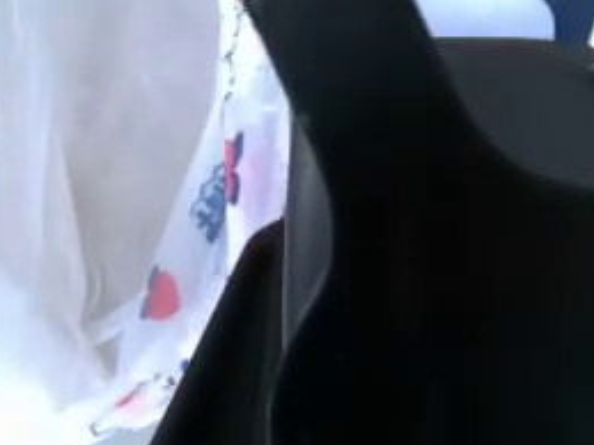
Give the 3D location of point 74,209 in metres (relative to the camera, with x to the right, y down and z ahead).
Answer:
(-0.126, -0.006, 0.442)

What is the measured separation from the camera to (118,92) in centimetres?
43.0

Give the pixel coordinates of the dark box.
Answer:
(556, 111)

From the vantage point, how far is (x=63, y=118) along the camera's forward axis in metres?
0.443

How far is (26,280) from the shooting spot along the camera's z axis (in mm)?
410

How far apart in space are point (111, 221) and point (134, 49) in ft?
0.311

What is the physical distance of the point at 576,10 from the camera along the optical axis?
0.681 feet

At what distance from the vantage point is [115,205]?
42.8 centimetres

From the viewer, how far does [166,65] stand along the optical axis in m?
0.412

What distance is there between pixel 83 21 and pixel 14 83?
51mm

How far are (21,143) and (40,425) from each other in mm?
157

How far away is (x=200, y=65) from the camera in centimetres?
39.8

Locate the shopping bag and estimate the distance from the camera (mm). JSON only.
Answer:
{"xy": [21, 147], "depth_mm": 426}

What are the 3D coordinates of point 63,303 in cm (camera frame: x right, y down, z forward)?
(-12.7, 4.5, 41.8)

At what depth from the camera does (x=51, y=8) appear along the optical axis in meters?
0.428

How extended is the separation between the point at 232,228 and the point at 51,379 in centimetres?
15.4
